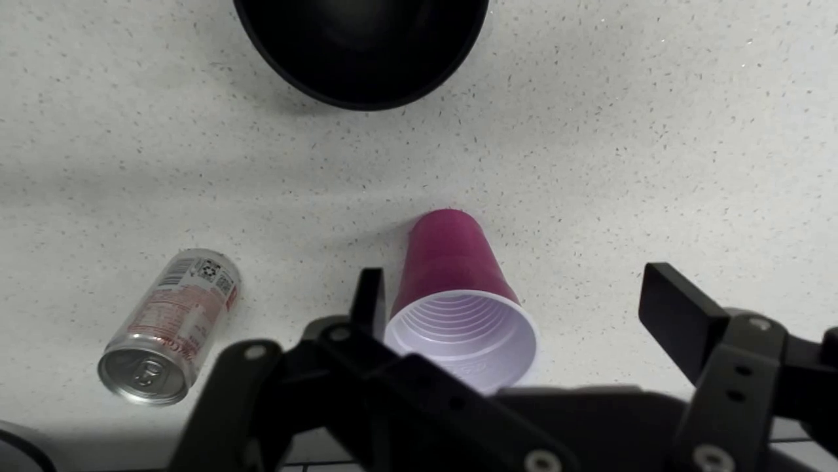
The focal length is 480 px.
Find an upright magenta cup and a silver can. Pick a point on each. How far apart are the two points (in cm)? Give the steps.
Upright magenta cup: at (451, 263), depth ~ 28.1 cm
Silver can: at (173, 324), depth ~ 30.4 cm
Difference in the image plane ~ 18.0 cm
Depth difference = 30.4 - 28.1 = 2.3 cm
Total distance = sqrt(difference in the image plane**2 + depth difference**2) = sqrt(18.0**2 + 2.3**2) = 18.1 cm
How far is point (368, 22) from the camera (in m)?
0.28
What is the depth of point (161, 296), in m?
0.32
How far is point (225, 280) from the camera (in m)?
0.36
